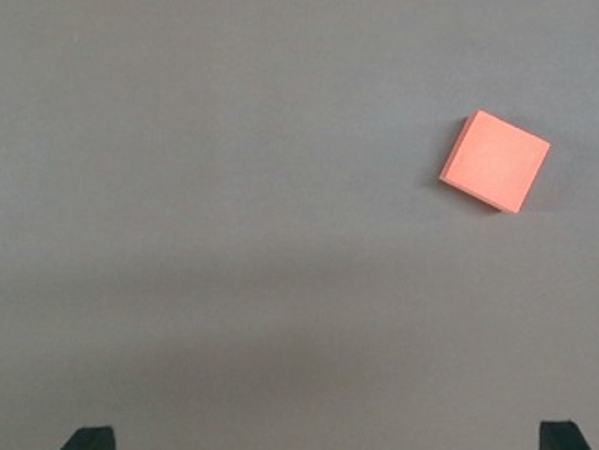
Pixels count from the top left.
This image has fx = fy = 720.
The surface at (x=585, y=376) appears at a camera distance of 23.4in.
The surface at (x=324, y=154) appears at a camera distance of 24.0in.
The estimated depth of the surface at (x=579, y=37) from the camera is 22.7in.
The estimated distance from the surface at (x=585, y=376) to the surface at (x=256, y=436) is 11.2in.
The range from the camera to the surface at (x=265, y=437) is 24.8in.
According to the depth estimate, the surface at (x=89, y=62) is 24.7in from the camera.
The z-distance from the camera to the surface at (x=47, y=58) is 24.9in.
